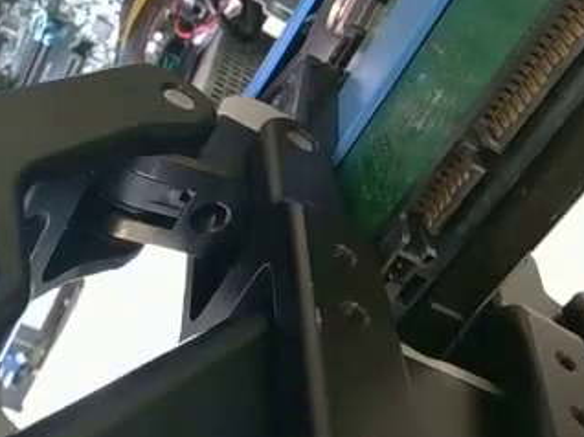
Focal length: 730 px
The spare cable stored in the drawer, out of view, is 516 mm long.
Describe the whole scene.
Black mechanical parts with round pins and holes fill much of the foreground. Behind them are a green circuit board with rows of metal contacts, a blue strip, and other electronics with coloured wires. Bright white areas show through the gaps.
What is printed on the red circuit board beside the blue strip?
The board is green, not red.
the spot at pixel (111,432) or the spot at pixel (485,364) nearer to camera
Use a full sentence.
The nearer to the camera, of the spot at pixel (111,432) and the spot at pixel (485,364), is the spot at pixel (111,432).
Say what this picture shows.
A close-up of a black gripper mechanism in front of a green circuit board with a connector, with more electronics behind it.
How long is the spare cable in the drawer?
The spare cable is 516 mm long.
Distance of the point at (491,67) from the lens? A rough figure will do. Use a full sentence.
From where the picture was taken, the point at (491,67) is about 100 mm away.
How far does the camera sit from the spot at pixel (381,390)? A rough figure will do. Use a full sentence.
From the lens, the spot at pixel (381,390) is about 77 mm away.
